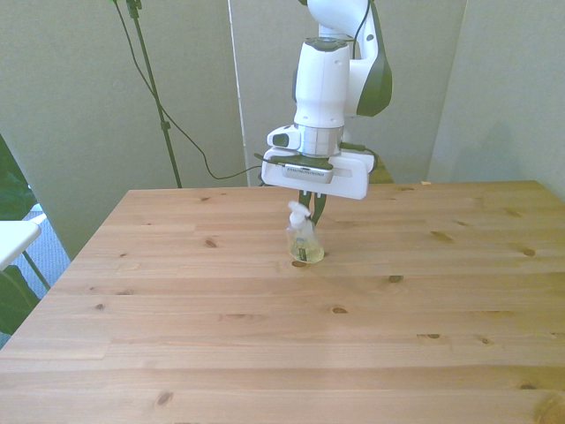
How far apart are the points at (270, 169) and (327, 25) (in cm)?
34.6
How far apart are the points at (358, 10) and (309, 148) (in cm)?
31.5
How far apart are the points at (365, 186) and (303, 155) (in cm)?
12.1
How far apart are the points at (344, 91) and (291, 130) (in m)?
0.107
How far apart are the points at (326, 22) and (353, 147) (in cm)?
31.7
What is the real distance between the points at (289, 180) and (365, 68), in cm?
23.6
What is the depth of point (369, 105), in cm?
61.7
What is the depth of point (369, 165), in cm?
59.7
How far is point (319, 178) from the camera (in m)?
0.623
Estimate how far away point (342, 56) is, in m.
0.524
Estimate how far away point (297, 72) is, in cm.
55.3
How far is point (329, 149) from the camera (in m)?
0.581
